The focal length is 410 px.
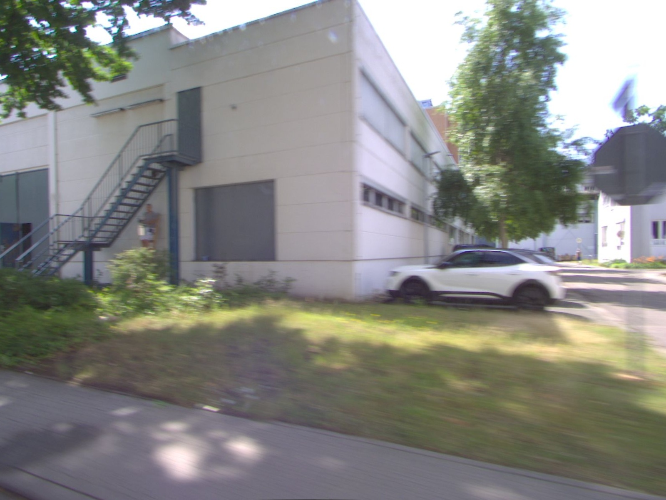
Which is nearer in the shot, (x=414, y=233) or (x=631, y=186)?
(x=631, y=186)

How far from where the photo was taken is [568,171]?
52.7 ft

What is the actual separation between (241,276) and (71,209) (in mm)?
8431

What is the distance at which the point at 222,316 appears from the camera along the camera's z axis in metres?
7.55

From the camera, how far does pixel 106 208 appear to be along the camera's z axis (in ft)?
48.0

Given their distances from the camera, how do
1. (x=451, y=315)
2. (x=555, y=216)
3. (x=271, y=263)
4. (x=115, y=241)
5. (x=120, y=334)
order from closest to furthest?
(x=120, y=334), (x=451, y=315), (x=271, y=263), (x=115, y=241), (x=555, y=216)

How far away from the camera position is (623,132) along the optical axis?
16.5ft

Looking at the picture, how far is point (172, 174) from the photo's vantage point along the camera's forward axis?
12297 millimetres

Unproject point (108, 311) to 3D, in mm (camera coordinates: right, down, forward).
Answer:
(-4567, 1212, 8023)

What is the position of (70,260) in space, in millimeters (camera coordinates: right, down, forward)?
(-8479, 323, 12682)

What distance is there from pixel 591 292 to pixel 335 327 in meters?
13.7

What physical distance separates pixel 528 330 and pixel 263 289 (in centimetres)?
640

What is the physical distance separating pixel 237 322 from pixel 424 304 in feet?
15.4

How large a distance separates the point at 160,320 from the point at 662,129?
7762mm

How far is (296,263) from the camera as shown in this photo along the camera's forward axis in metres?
11.5

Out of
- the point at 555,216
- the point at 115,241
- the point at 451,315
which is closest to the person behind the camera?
the point at 451,315

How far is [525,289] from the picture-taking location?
31.5 feet

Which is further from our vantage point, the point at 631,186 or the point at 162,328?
the point at 162,328

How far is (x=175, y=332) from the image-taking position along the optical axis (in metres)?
6.43

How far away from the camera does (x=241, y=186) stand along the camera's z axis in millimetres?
12312

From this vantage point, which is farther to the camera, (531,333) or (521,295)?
(521,295)

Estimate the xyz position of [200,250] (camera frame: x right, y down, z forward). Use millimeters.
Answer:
(-4281, 4, 12906)

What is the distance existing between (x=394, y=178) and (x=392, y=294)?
539cm
